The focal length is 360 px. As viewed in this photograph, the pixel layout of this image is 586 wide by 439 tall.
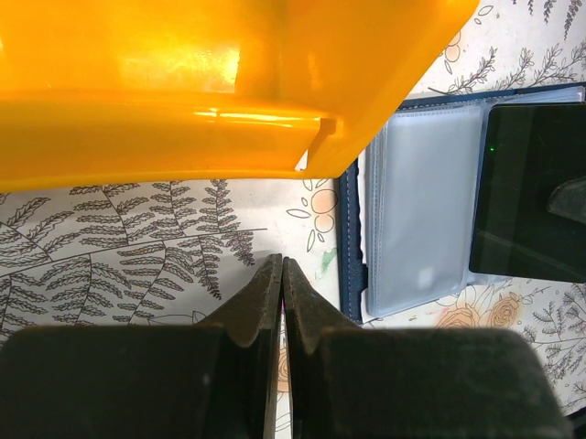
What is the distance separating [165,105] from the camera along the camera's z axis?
0.253 ft

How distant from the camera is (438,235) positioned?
173 mm

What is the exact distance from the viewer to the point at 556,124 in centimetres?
15.7

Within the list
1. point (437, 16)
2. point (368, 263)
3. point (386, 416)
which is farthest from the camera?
point (368, 263)

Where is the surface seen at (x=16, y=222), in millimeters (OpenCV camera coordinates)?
(-87, 0, 114)

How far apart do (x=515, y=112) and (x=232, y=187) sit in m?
0.132

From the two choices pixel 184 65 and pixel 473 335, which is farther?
pixel 184 65

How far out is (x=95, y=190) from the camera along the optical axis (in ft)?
0.396

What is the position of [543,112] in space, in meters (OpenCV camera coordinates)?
(0.114, -0.049, 0.157)

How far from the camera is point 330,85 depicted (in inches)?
3.97

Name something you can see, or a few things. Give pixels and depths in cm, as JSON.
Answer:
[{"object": "card", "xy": [530, 187], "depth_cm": 16.9}]

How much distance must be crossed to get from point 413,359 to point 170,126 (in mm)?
70

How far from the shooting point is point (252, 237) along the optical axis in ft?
0.482

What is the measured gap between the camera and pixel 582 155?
0.515 ft

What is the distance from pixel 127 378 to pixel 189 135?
6.4cm

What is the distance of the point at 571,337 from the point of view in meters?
0.267

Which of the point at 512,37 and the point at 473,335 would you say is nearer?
the point at 473,335

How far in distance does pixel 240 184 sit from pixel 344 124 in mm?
56
